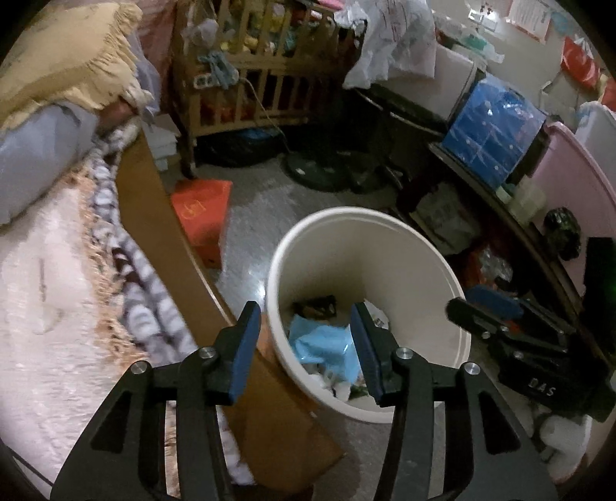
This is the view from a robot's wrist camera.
- i need the depth for the orange box seen at [203, 215]
I need it in mm. Digits only.
= 693
- Now determine: the spot at pixel [126, 211] or the dark wrapper seen at [316, 306], which is farther from the camera?
= dark wrapper seen at [316, 306]
- What is the depth value of the spot at pixel [245, 285] (mm)? Digits only.
= 725
- Give the depth of the spot at pixel [114, 150] relative to the camera. I need it in mm. Digits only.
= 263
- How far from the orange box seen at [203, 215] is the spot at pixel [114, 150] (mm)? Digits only.
= 433
